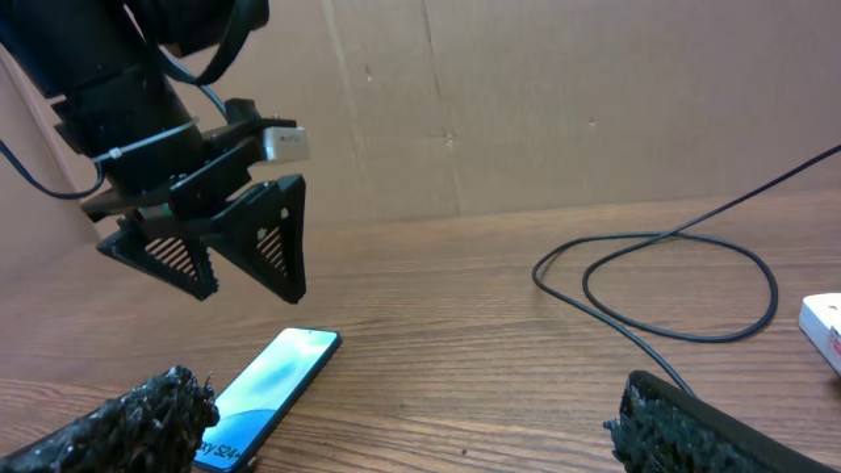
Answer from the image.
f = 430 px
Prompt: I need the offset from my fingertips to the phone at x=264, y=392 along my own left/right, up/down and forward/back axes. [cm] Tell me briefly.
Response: 13.5 centimeters to the left, 20.9 centimeters down and 20.8 centimeters forward in the hand's frame.

